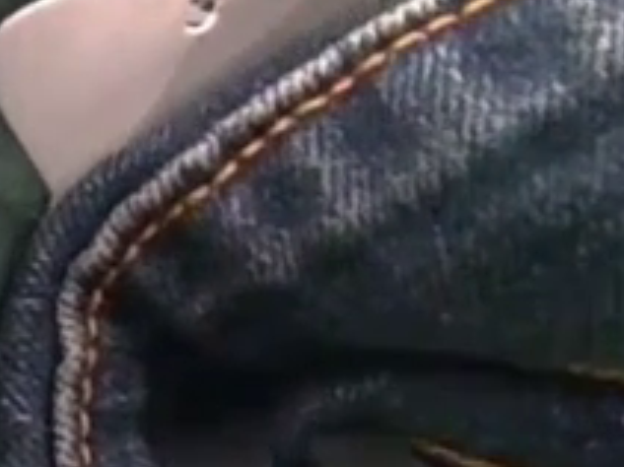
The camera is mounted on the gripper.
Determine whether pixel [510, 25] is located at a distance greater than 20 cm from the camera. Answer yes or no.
No
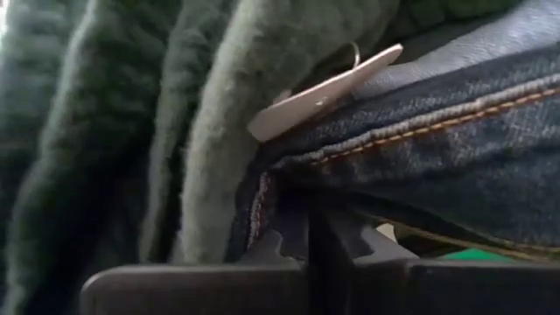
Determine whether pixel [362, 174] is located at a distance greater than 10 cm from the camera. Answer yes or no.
No
